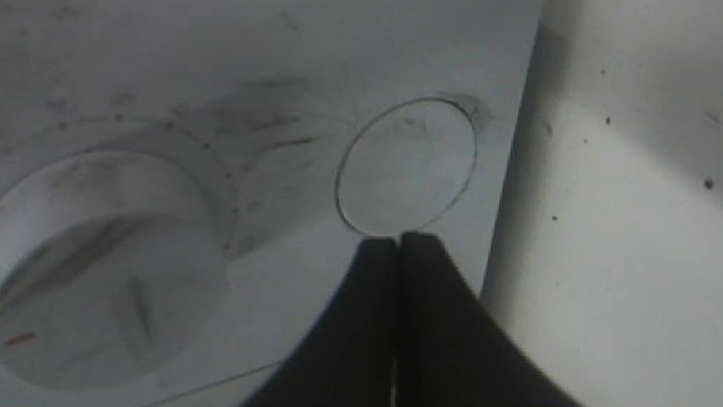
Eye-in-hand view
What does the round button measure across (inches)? 1.4
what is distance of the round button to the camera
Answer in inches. 6.2
